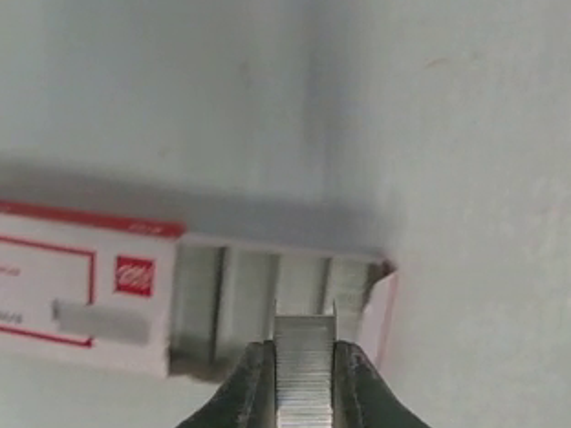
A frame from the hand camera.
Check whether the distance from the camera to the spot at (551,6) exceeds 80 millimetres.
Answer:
yes
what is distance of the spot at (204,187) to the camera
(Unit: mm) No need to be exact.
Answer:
184 millimetres
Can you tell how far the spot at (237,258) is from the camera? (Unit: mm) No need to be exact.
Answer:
180 millimetres
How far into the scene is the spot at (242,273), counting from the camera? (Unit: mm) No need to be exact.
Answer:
181 millimetres
